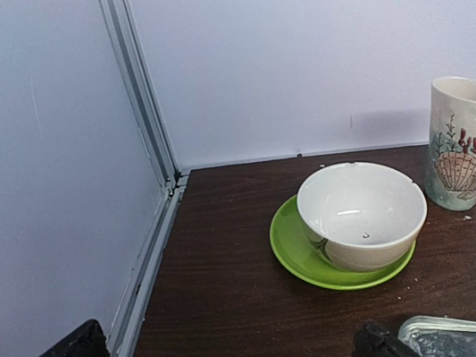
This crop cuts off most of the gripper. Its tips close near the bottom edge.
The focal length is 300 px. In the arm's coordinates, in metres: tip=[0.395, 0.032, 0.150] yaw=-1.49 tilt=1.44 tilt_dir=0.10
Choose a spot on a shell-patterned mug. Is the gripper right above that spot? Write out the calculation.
Shell-patterned mug: pixel (468, 107)
Going straight down, the gripper lands: below the picture
Error right in the picture ≈ 0.231 m
Error up in the picture ≈ 0.174 m
Picture right, in the arm's axes = (cos(yaw), sin(yaw)) = (cos(-1.49), sin(-1.49)) = (0.081, -0.997)
Picture up, in the arm's axes = (-sin(yaw), cos(yaw)) = (0.997, 0.081)
Move = error right × picture right + error up × picture up = 0.231 × (0.081, -0.997) + 0.174 × (0.997, 0.081) = (0.192, -0.216) m
Goal = tip + move = (0.395, 0.032) + (0.192, -0.216) = (0.587, -0.184) m
Distance to move = √(0.192² + (-0.216)²) = 0.289 m
Lined up (within 0.02 m)? 0.289 ≥ 0.02, so no
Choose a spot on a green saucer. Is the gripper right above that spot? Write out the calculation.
Green saucer: pixel (294, 250)
Going straight down, the gripper lands: below the picture
Error right in the picture ≈ 0.041 m
Error up in the picture ≈ 0.157 m
Picture right, in the arm's axes = (cos(yaw), sin(yaw)) = (cos(-1.49), sin(-1.49)) = (0.081, -0.997)
Picture up, in the arm's axes = (-sin(yaw), cos(yaw)) = (0.997, 0.081)
Move = error right × picture right + error up × picture up = 0.041 × (0.081, -0.997) + 0.157 × (0.997, 0.081) = (0.160, -0.028) m
Goal = tip + move = (0.395, 0.032) + (0.160, -0.028) = (0.555, 0.004) m
Distance to move = √(0.160² + (-0.028)²) = 0.162 m
Lined up (within 0.02 m)? 0.162 ≥ 0.02, so no
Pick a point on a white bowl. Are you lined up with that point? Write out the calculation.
White bowl: pixel (361, 208)
Going straight down, the gripper lands: below the picture
Error right in the picture ≈ 0.119 m
Error up in the picture ≈ 0.184 m
Picture right, in the arm's axes = (cos(yaw), sin(yaw)) = (cos(-1.49), sin(-1.49)) = (0.081, -0.997)
Picture up, in the arm's axes = (-sin(yaw), cos(yaw)) = (0.997, 0.081)
Move = error right × picture right + error up × picture up = 0.119 × (0.081, -0.997) + 0.184 × (0.997, 0.081) = (0.193, -0.104) m
Goal = tip + move = (0.395, 0.032) + (0.193, -0.104) = (0.588, -0.072) m
Distance to move = √(0.193² + (-0.104)²) = 0.219 m
Lined up (within 0.02 m)? 0.219 ≥ 0.02, so no
